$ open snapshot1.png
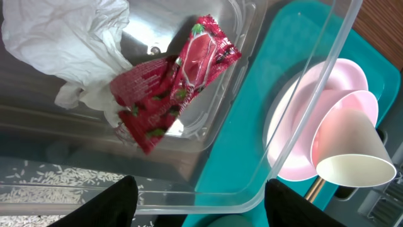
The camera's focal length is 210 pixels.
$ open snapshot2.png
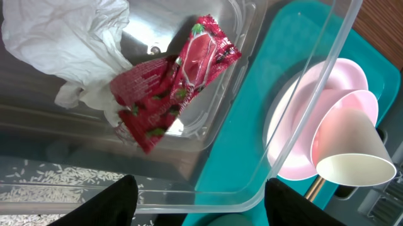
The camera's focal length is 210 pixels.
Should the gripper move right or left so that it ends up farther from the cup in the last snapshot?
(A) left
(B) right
A
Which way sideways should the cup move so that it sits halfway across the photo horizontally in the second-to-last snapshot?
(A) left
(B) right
A
